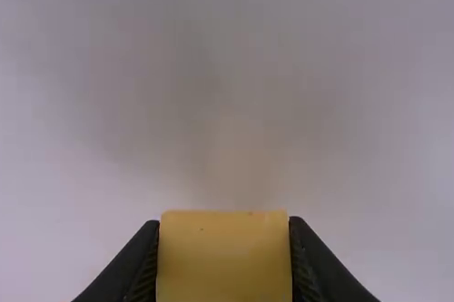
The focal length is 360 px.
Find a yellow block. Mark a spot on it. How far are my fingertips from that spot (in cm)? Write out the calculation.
Where the fingertips would meet: pixel (223, 239), depth ≈ 9.5 cm
Yellow block: pixel (222, 261), depth ≈ 8.1 cm
Forward = object depth − fingertip depth = 8.1 − 9.5 = -1.4 cm
Right of the fingertips ≈ 0.0 cm
Down from the fingertips ≈ 0.0 cm
Total distance = √(forward² + right² + down²) = √((-1.4)² + 0.0² + 0.0²) = 1.4 cm
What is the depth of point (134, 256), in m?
0.07
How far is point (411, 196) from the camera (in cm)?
12.5
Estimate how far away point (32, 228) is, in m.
0.16
